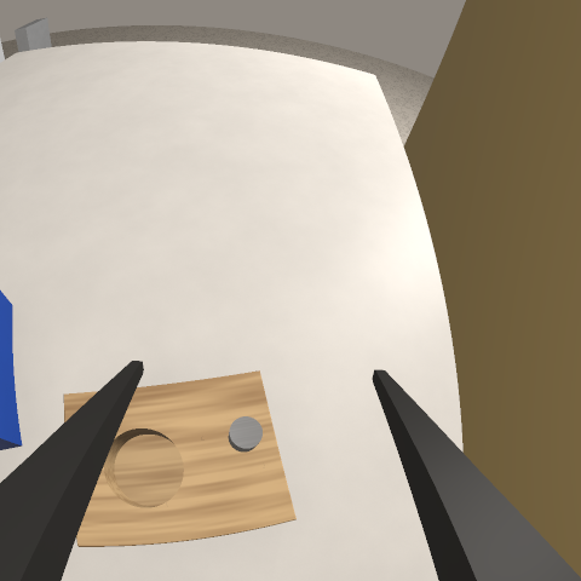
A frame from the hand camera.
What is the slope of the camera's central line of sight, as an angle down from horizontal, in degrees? 55
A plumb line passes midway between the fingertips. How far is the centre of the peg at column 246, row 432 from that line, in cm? 1.6
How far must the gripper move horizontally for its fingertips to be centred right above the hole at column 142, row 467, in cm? 6.0
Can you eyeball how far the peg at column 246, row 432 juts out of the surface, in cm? 1.6
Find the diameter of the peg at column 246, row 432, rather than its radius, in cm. 1.5
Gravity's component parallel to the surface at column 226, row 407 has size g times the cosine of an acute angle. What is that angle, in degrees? 90
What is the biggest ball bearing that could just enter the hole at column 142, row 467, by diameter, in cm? 4.0
